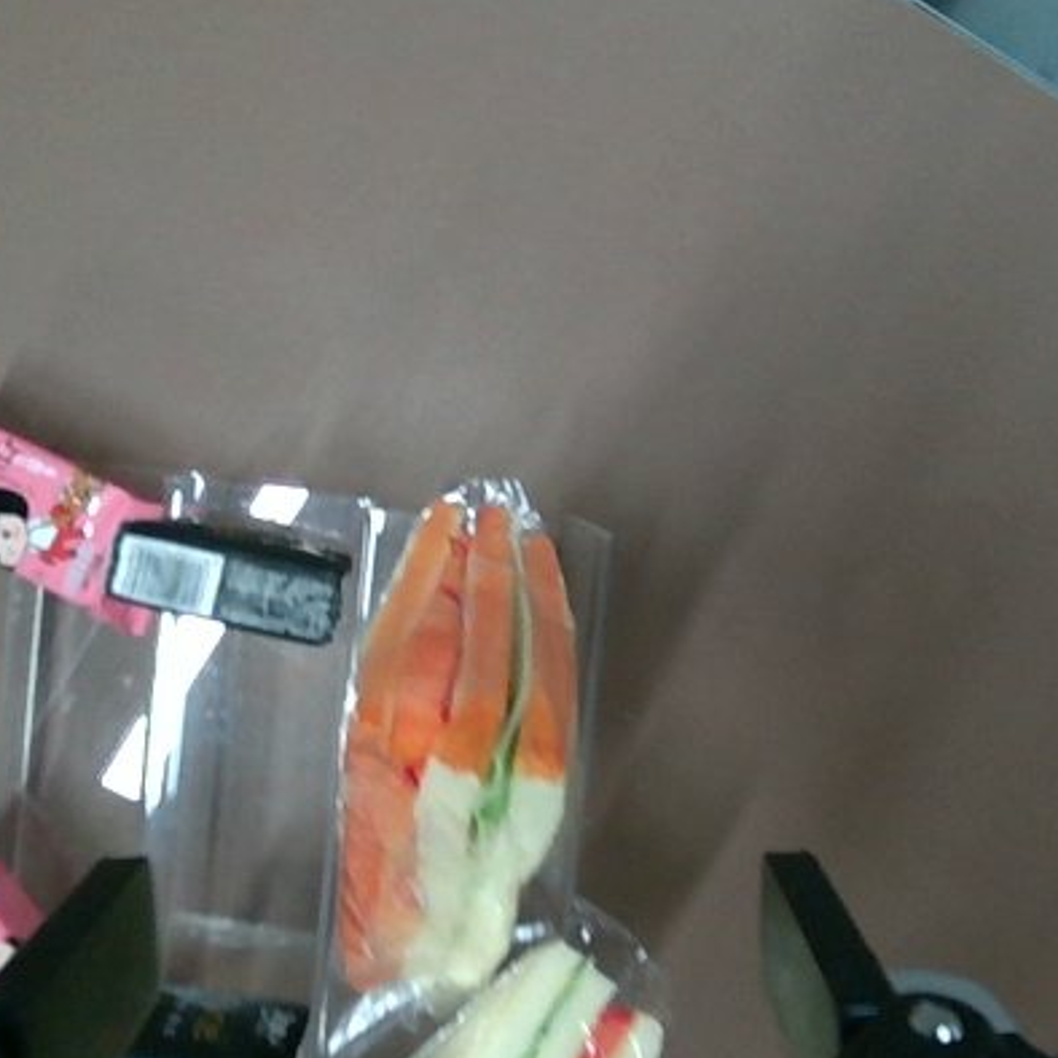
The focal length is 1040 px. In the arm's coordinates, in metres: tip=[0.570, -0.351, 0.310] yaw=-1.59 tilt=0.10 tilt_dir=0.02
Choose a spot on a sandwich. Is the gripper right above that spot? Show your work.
Sandwich: pixel (471, 753)
Spot straight below the gripper: (489, 756)
Offset right in the image ~ -0.004 m
Offset up in the image ~ 0.000 m
Image right, in the arm's axes = (cos(yaw), sin(yaw)) = (cos(-1.59), sin(-1.59)) = (-0.019, -1.000)
Image up, in the arm's axes = (-sin(yaw), cos(yaw)) = (1.000, -0.019)
Move = offset right * image right + offset up * image up = -0.004 * (-0.019, -1.000) + 0.000 * (1.000, -0.019) = (0.000, 0.004) m
Target = tip + move = (0.570, -0.351) + (0.000, 0.004) = (0.570, -0.347) m
Length of the move = sqrt(0.000**2 + 0.004**2) = 0.004 m
Lined up (within 0.02 m)? 0.004 < 0.02, so yes
